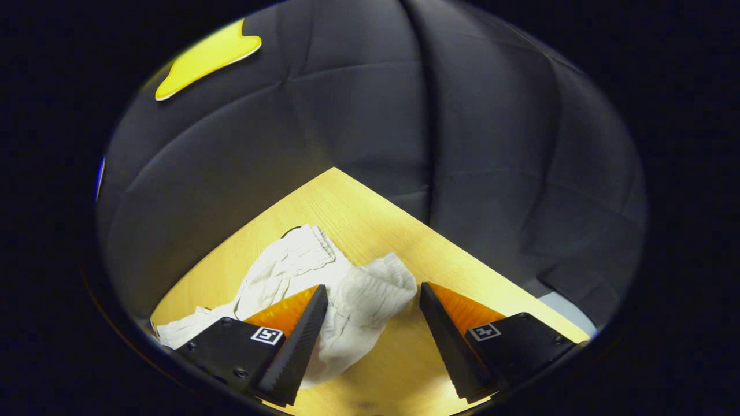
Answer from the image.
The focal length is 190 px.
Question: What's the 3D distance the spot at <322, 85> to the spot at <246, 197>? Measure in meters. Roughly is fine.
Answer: 0.26 m.

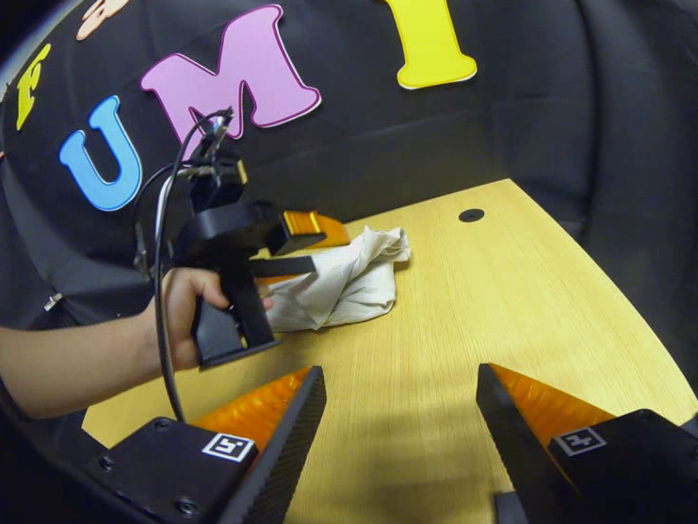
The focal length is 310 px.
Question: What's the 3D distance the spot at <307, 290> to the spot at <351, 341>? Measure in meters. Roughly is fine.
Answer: 0.10 m.

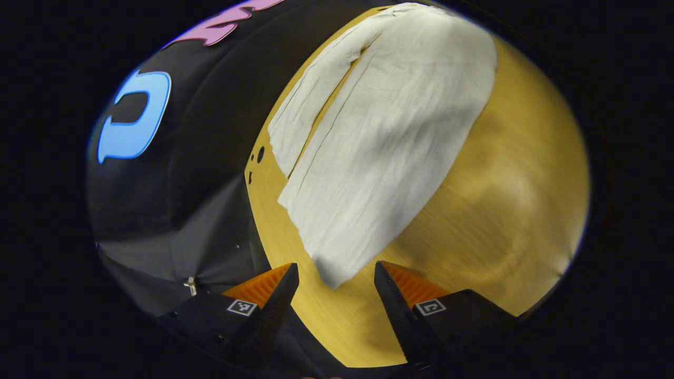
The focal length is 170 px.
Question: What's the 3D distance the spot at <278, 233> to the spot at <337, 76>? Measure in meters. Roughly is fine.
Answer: 0.34 m.

